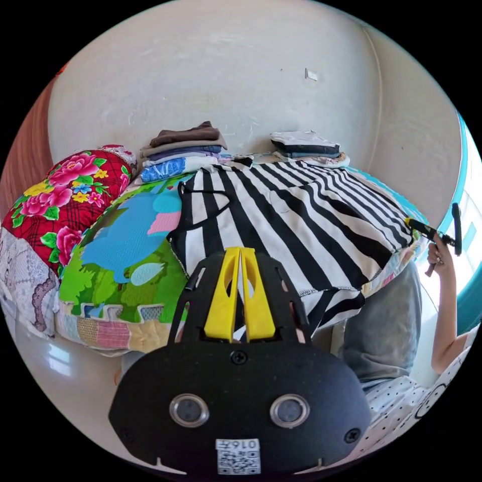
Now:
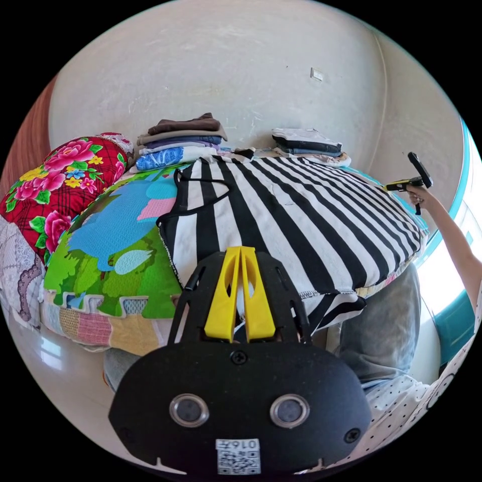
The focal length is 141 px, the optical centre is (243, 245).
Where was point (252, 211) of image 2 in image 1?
[251, 221]
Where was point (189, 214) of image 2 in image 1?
[195, 228]
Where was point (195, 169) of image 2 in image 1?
[197, 181]
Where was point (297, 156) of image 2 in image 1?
[296, 160]
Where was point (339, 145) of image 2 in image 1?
[337, 146]
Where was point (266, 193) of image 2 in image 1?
[263, 202]
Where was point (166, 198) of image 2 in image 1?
[172, 211]
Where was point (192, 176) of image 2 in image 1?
[195, 188]
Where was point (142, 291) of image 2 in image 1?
[158, 300]
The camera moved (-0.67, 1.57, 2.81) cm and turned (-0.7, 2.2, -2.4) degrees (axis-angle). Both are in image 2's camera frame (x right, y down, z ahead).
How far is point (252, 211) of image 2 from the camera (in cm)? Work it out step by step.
Same point in image 1: (251, 221)
Lens distortion: small
With the camera's turn undone = (251, 221) rotated by (0.7, -2.2, 2.4) degrees = (247, 220)
Shift in y = 220 - 211 = 9 px, too small to triangulate
Depth ≈ 27.2 cm
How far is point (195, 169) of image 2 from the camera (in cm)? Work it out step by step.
Same point in image 1: (197, 181)
Lens distortion: too large to triangulate
Depth ≈ 47.7 cm
